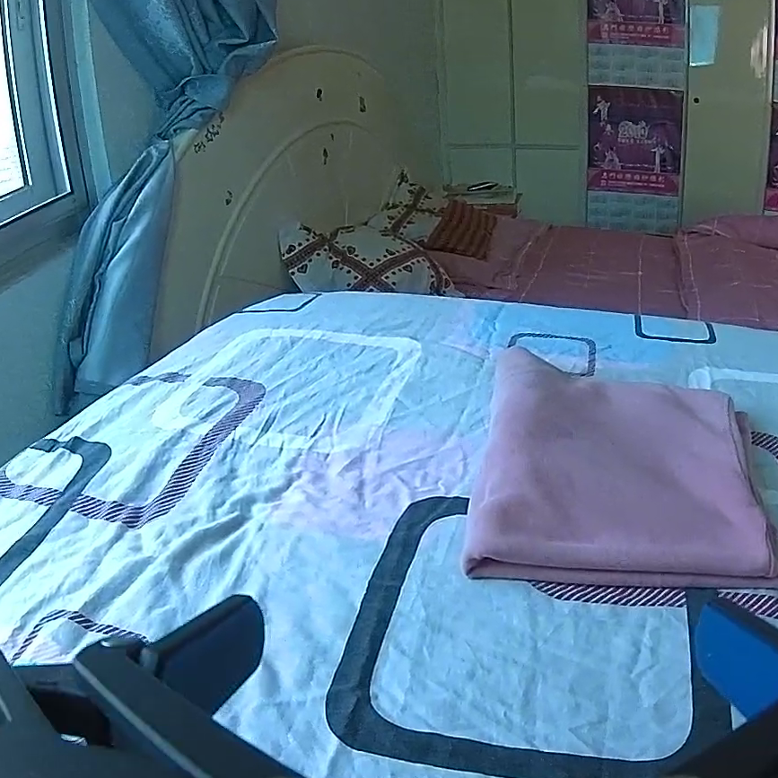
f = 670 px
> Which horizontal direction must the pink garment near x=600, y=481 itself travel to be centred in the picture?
left
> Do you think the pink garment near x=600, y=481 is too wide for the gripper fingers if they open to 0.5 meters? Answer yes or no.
No
